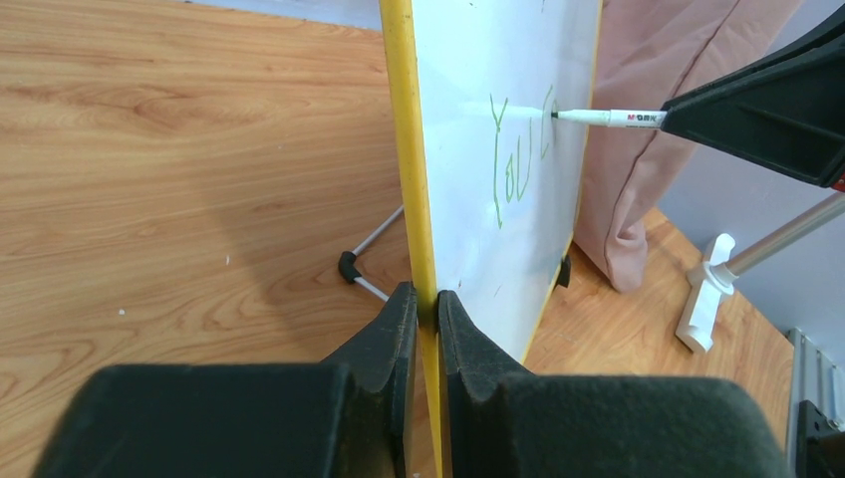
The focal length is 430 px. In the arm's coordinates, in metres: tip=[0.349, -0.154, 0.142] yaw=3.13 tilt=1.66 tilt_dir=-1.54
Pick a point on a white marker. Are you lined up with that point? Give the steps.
White marker: at (617, 119)
Spot straight below the gripper: (428, 296)
Error right in the image: about 0.098 m
Error up in the image: about 0.136 m
Image right, in the arm's axes = (cos(yaw), sin(yaw)) = (cos(3.13), sin(3.13)) = (-1.000, 0.012)
Image up, in the arm's axes = (-sin(yaw), cos(yaw)) = (-0.012, -1.000)
Move = error right * image right + error up * image up = 0.098 * (-1.000, 0.012) + 0.136 * (-0.012, -1.000) = (-0.100, -0.135) m
Target = tip + move = (0.349, -0.154) + (-0.100, -0.135) = (0.249, -0.289) m
Distance to move = sqrt((-0.100)^2 + (-0.135)^2) = 0.168 m
Lined up (within 0.02 m)? 0.168 >= 0.02, so no
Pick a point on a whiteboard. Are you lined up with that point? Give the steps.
Whiteboard: at (505, 50)
Spot straight below the gripper: (428, 296)
Error right in the image: about -0.002 m
Error up in the image: about 0.068 m
Image right, in the arm's axes = (cos(yaw), sin(yaw)) = (cos(3.13), sin(3.13)) = (-1.000, 0.012)
Image up, in the arm's axes = (-sin(yaw), cos(yaw)) = (-0.012, -1.000)
Move = error right * image right + error up * image up = -0.002 * (-1.000, 0.012) + 0.068 * (-0.012, -1.000) = (0.001, -0.068) m
Target = tip + move = (0.349, -0.154) + (0.001, -0.068) = (0.350, -0.222) m
Distance to move = sqrt(0.001^2 + (-0.068)^2) = 0.068 m
Lined up (within 0.02 m)? 0.068 >= 0.02, so no
